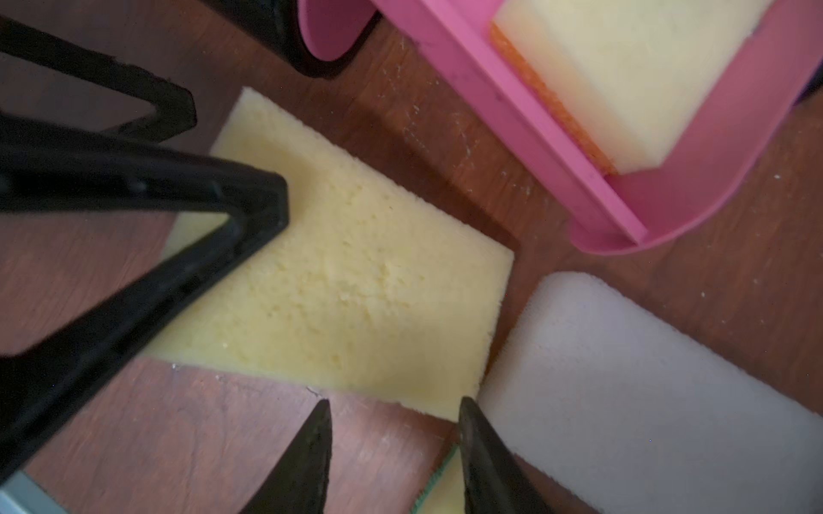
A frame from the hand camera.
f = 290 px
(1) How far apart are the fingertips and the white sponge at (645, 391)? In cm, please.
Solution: 10 cm
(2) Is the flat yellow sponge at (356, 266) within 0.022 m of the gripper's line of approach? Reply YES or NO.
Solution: NO
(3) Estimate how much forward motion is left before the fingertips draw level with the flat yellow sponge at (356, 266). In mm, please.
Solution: 22 mm
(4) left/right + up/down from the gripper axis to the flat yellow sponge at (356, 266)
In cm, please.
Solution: 1 cm left and 4 cm up
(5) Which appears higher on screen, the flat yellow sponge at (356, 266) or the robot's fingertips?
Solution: the flat yellow sponge at (356, 266)
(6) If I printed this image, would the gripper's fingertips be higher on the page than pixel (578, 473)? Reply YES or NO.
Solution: YES
